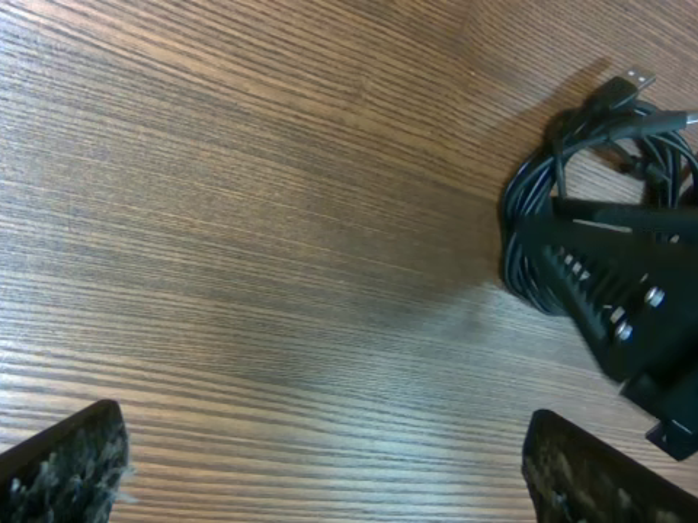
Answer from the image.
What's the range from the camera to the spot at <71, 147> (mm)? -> 170 mm, roughly.
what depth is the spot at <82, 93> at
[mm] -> Around 166 mm.
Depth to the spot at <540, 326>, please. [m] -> About 0.282 m.
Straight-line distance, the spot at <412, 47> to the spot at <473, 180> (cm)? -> Looks like 7.0 cm.
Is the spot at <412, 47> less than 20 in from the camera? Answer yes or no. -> yes
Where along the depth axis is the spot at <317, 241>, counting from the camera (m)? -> The spot at <317, 241> sits about 0.216 m away.
